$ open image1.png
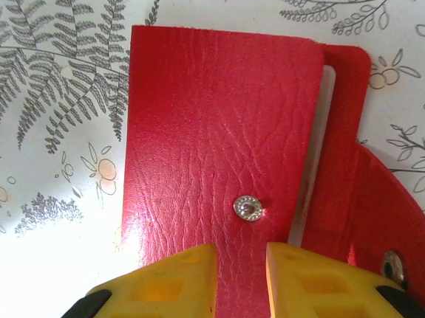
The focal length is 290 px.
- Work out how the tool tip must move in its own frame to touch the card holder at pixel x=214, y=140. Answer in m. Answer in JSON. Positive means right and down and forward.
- {"right_m": -0.009, "down_m": -0.033, "forward_m": 0.019}
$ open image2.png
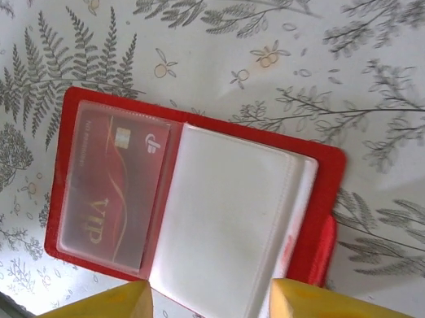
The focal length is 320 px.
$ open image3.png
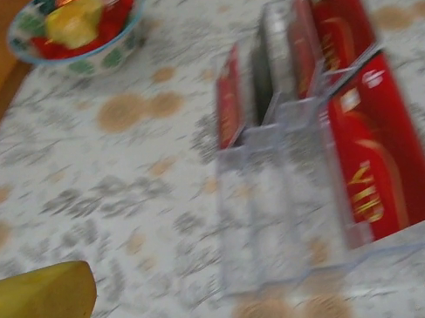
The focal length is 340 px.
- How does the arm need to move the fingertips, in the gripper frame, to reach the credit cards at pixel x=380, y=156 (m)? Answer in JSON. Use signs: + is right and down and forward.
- {"right_m": 0.056, "down_m": 0.000, "forward_m": 0.073}
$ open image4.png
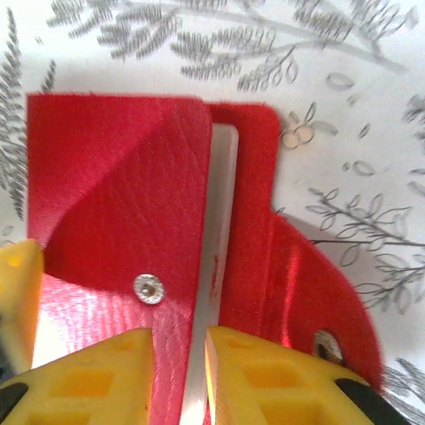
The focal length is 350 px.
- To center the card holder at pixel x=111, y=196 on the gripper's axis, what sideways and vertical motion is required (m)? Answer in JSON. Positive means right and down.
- {"right_m": -0.021, "down_m": -0.031}
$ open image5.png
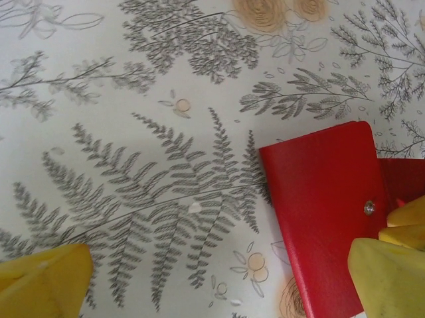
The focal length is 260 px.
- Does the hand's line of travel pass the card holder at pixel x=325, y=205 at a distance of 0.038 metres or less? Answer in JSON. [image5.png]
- {"estimate": false}
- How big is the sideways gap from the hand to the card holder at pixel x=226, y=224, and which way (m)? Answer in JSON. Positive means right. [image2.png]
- {"right_m": 0.009}
